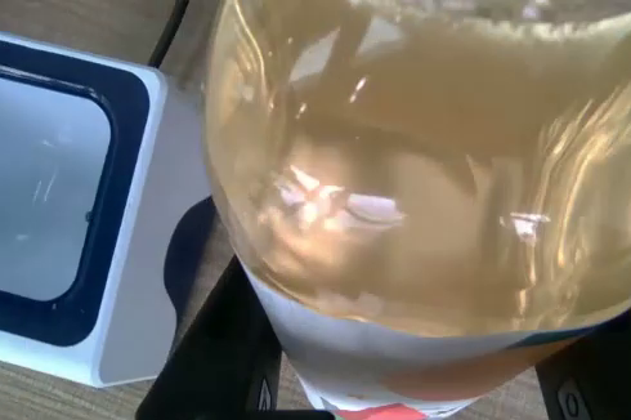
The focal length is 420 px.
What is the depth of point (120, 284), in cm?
13.1
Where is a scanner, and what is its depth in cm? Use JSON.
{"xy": [37, 245], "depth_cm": 13.4}
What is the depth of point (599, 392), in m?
0.072
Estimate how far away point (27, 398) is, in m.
0.182
